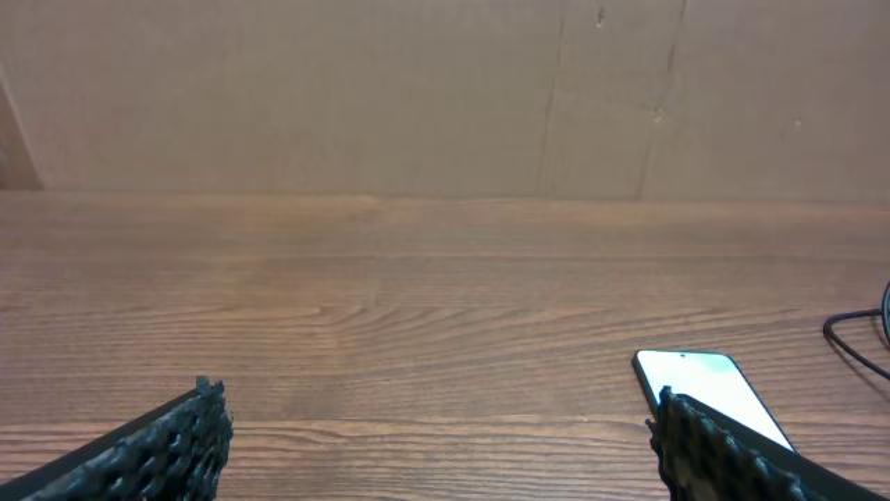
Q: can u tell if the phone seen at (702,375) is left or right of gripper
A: right
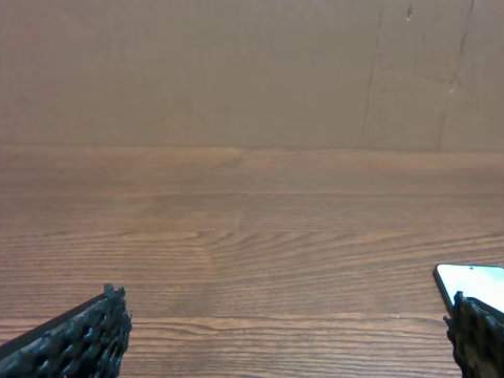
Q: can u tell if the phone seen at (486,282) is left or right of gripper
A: right
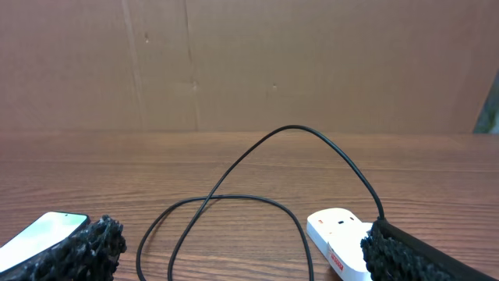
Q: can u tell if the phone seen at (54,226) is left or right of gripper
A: left
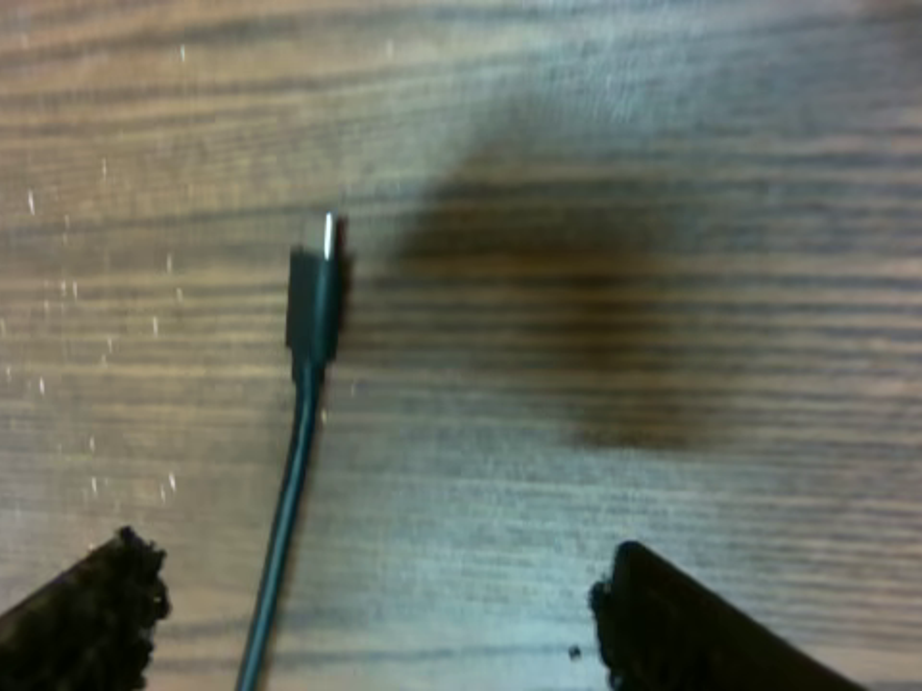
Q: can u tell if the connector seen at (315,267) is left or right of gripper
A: left
